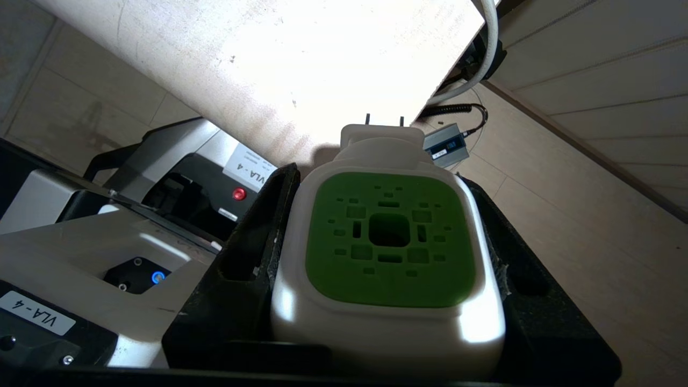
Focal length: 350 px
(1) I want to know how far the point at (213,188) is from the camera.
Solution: 69.9 cm
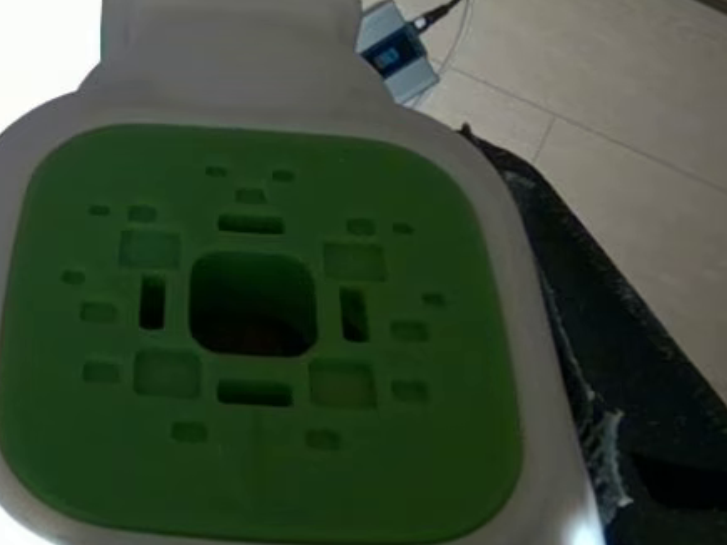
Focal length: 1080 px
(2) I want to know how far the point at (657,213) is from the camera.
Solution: 126.2 cm
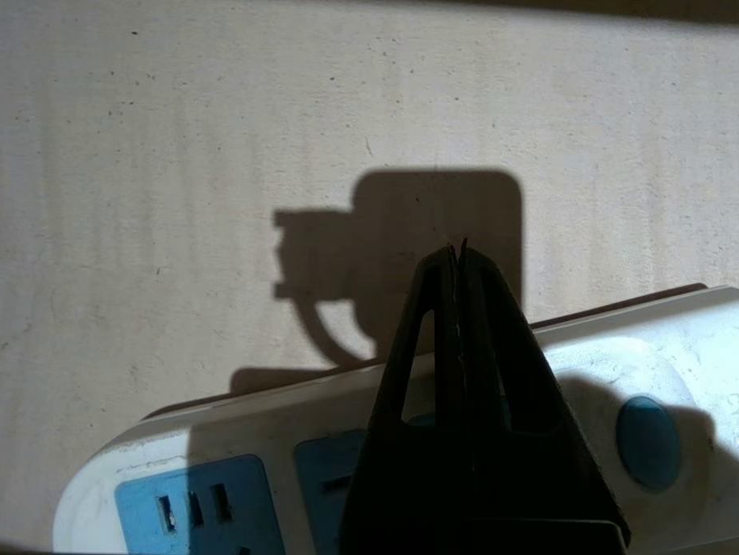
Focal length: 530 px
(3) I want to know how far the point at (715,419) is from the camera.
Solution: 10.9 cm
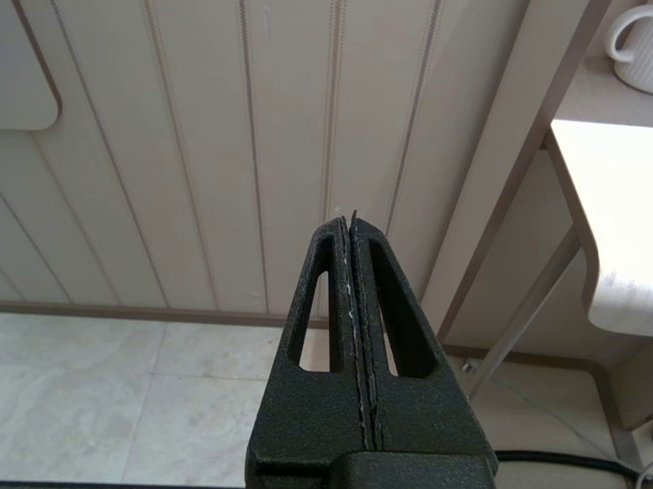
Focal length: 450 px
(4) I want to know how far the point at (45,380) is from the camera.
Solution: 100.9 cm
